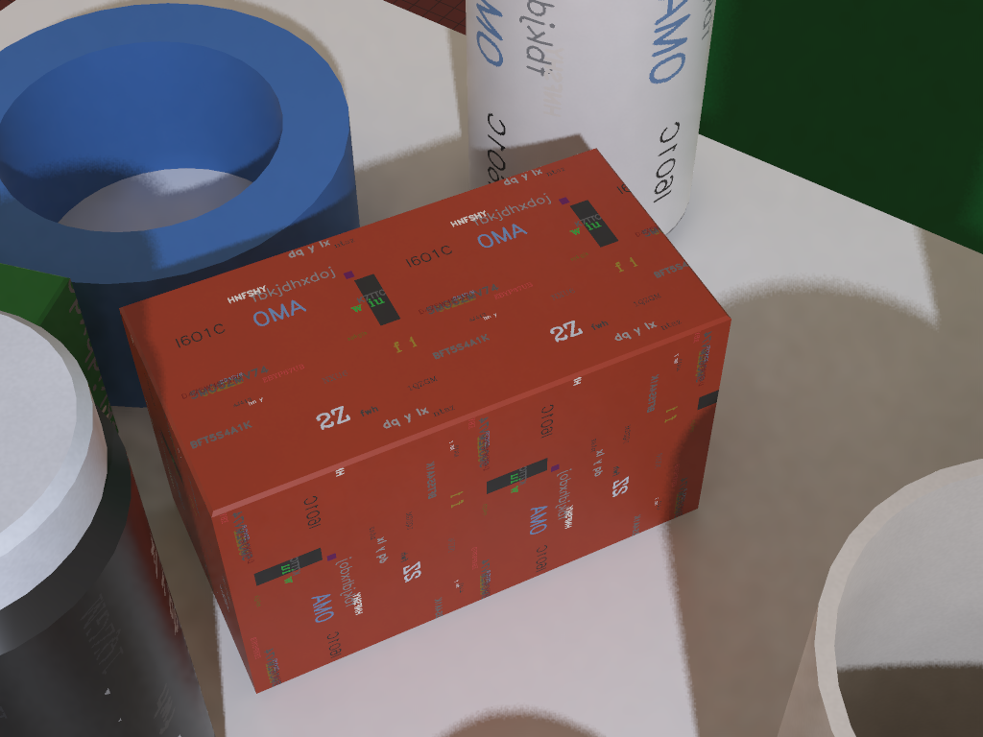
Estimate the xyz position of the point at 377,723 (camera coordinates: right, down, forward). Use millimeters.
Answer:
(-26, 81, 344)

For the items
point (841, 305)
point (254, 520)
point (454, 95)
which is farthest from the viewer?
point (454, 95)

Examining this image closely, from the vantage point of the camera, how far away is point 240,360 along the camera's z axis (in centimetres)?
31.8

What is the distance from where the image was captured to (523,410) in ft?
1.03

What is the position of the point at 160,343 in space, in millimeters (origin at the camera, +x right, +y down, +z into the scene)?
(-70, -5, 321)

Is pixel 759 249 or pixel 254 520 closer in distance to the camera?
pixel 254 520

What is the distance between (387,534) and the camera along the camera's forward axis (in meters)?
0.33

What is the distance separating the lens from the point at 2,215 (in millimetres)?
381

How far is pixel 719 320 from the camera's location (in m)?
0.33

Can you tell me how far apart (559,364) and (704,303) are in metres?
0.04

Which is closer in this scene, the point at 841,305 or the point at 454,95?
the point at 841,305

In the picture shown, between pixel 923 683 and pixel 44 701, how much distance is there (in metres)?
0.17

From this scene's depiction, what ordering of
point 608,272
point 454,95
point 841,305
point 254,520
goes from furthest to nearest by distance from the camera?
point 454,95, point 841,305, point 608,272, point 254,520

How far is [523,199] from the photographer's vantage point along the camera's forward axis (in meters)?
0.35

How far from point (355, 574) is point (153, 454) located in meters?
0.09

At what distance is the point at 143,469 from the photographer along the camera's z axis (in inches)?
15.34

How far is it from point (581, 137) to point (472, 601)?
12.4 cm

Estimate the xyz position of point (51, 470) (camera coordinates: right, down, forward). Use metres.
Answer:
(-0.064, 0.015, 0.219)

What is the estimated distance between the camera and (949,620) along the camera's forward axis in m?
0.29

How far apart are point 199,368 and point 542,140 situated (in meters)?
0.13

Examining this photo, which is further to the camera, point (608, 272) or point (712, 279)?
point (712, 279)

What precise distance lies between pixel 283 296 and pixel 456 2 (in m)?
1.79

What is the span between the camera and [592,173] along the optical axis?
354 millimetres
